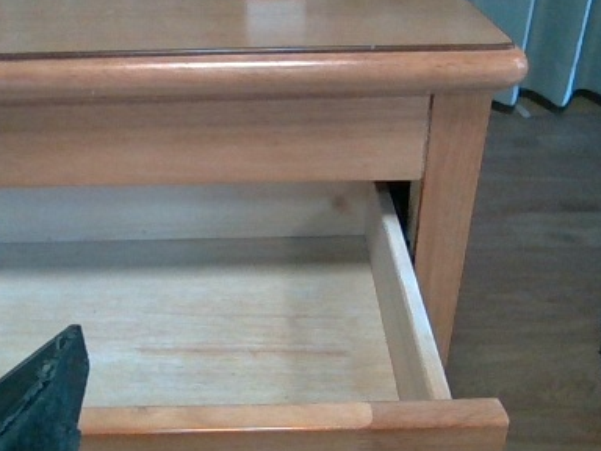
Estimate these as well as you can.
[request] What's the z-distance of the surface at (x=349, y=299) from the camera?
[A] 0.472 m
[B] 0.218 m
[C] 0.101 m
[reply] [A]
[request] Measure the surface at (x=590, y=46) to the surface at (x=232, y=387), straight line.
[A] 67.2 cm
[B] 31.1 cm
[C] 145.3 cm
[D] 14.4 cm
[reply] [C]
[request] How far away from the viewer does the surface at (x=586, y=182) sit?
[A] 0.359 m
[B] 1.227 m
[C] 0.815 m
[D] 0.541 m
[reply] [B]
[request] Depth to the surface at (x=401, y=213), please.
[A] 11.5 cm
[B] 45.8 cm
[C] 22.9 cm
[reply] [B]
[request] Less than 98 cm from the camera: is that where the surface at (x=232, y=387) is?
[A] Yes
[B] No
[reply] [A]
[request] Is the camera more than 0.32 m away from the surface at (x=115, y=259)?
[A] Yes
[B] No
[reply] [A]
